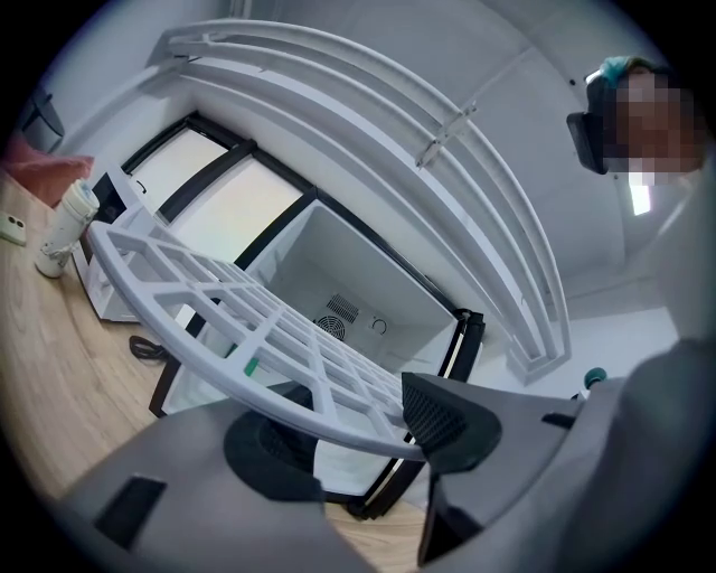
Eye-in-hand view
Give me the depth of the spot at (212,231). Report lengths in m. 0.771
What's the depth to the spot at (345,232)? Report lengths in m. 0.286
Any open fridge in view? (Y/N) Y.
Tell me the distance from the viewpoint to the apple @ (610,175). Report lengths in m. Not in view.
